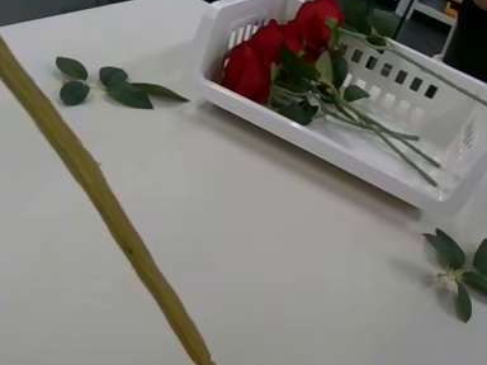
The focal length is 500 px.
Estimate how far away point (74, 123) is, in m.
0.513
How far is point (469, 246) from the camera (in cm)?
57.2
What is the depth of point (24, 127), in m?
0.483
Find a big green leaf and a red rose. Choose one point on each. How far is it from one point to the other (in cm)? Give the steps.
Big green leaf: pixel (473, 280), depth ≈ 50.9 cm
Red rose: pixel (244, 69), depth ≈ 60.4 cm
Gap in the image plane ≈ 33.9 cm
Depth gap = 60.4 - 50.9 = 9.5 cm
Distance = sqrt(gap in the image plane^2 + depth gap^2) = sqrt(33.9^2 + 9.5^2) = 35.2 cm
